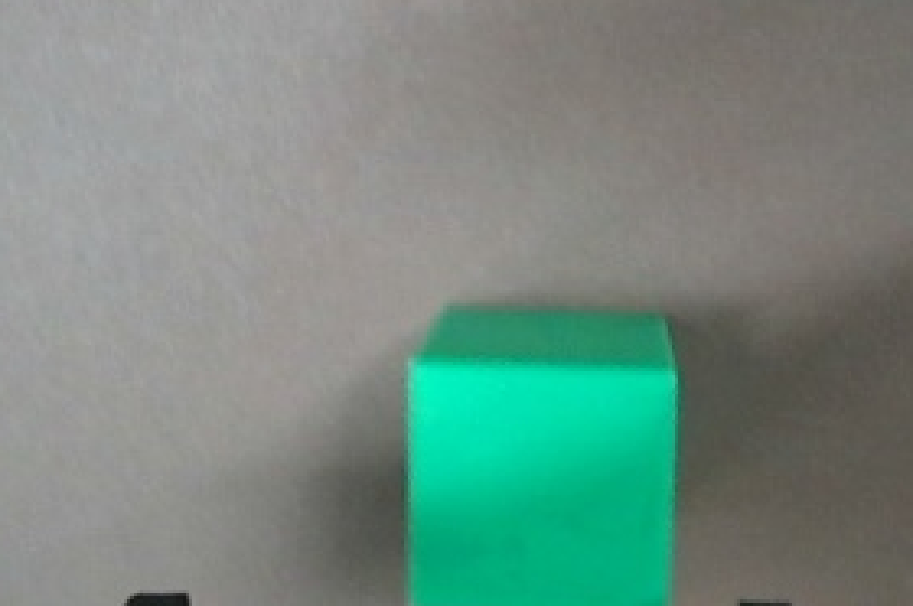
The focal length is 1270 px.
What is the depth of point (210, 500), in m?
0.21
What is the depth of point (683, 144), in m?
0.20
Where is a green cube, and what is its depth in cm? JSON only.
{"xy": [542, 412], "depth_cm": 16.7}
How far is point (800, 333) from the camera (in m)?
0.20
